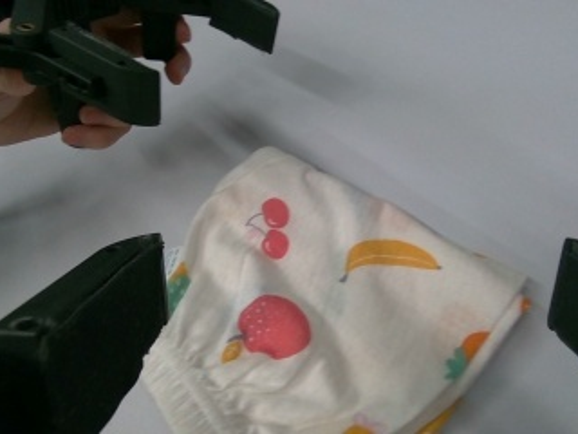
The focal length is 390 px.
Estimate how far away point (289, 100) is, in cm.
28.6
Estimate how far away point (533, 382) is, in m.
0.149
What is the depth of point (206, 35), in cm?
38.3
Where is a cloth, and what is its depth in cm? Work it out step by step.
Location: (333, 306)
Edge pixels: (174, 259), (454, 410)
Apparent size = √((454 - 174)² + (410 - 259)²) = 318 px
Actual size ≈ 14.3 cm
Depth = focal length · actual size / apparent size = 390 · 14.3 / 318 = 17.5 cm
